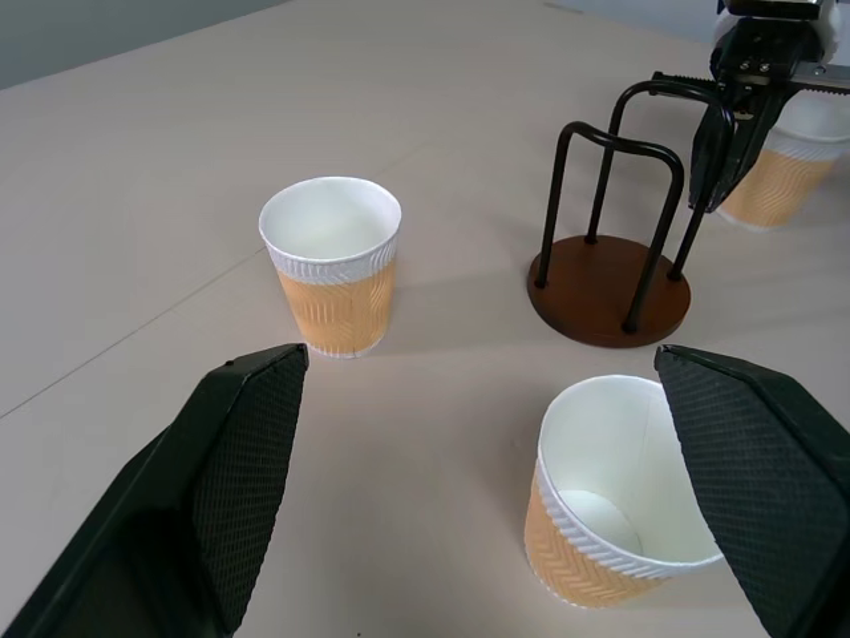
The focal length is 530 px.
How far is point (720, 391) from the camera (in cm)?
8.2
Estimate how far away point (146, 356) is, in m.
0.320
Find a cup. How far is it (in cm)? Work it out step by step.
Pixel: (328, 229)
Endpoints: (330, 177), (330, 355)
Size in pixels = 355 − 177 = 178 px
Physical size ≈ 10.1 cm
Depth = focal length × physical size / size in pixels = 530 × 10.1 / 178 = 30.1 cm
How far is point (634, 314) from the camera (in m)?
0.315
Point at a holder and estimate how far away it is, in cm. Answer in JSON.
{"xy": [594, 269], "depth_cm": 36.0}
